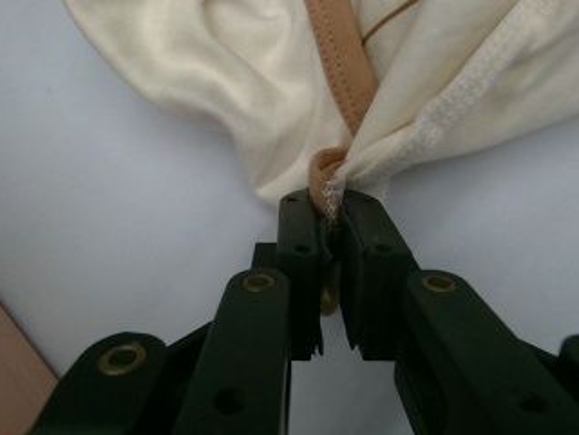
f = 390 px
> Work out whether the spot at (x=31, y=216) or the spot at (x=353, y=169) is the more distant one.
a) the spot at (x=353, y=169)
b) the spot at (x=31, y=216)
b
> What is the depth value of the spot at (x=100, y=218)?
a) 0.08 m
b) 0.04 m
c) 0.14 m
c
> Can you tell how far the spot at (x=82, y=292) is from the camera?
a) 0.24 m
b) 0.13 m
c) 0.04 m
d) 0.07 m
b
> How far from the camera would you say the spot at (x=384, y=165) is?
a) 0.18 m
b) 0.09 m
b
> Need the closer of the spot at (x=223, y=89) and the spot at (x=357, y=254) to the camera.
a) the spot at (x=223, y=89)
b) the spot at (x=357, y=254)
b
